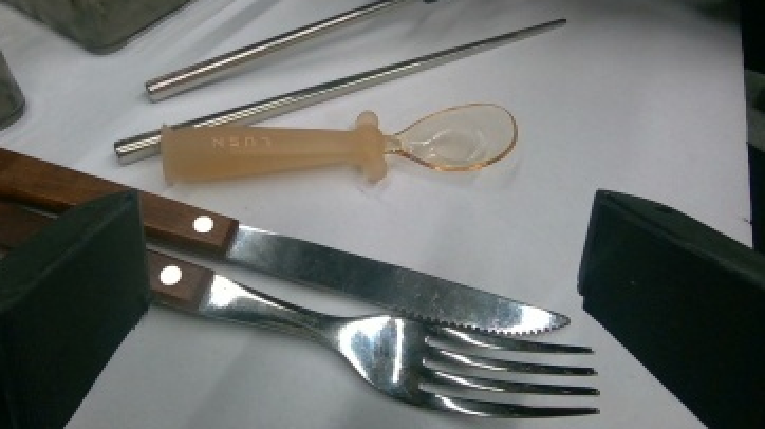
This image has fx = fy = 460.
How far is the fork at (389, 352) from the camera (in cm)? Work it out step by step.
True size ≈ 12.2 cm
Endpoints: (163, 304), (585, 394)
Size in the image = sqrt((585 - 163)^2 + (394 - 304)^2) = 431 px
Distance = focal length * true size / size in the image = 460 * 12.2 / 431 = 13.0 cm
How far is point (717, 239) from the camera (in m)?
0.067
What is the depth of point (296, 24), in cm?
22.6
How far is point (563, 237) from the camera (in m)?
0.163
